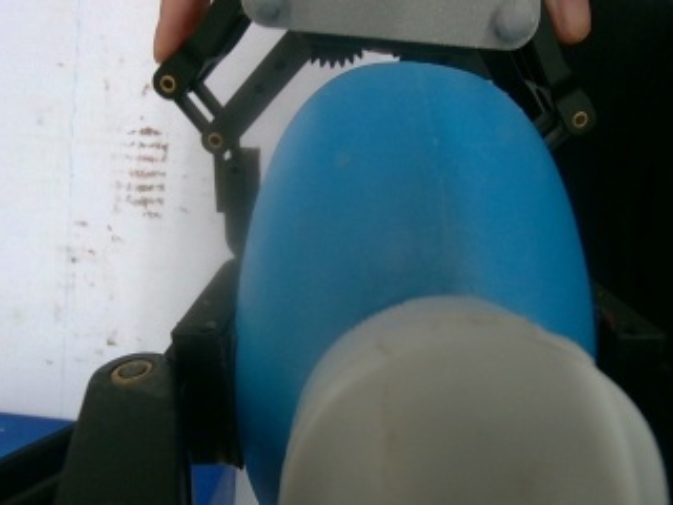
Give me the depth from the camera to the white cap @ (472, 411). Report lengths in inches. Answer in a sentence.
The z-distance from the camera to the white cap @ (472, 411) is 2.2 in.
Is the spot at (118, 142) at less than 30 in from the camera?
Yes.
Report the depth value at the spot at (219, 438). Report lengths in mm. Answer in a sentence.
In this image, the depth of the spot at (219, 438) is roughly 89 mm.
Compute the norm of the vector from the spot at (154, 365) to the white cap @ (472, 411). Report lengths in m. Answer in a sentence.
The distance from the spot at (154, 365) to the white cap @ (472, 411) is 0.057 m.
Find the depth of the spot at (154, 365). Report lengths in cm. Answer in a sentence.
The distance between the lens and the spot at (154, 365) is 8.4 cm.
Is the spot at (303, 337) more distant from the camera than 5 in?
No.
